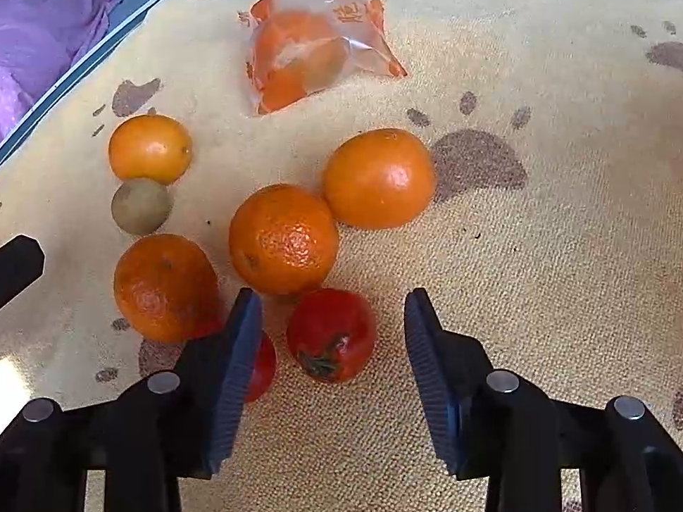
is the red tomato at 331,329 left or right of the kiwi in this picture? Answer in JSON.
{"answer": "right"}

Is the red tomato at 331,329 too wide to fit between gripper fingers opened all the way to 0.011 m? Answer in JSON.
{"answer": true}

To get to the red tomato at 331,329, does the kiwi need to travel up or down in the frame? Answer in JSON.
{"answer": "down"}

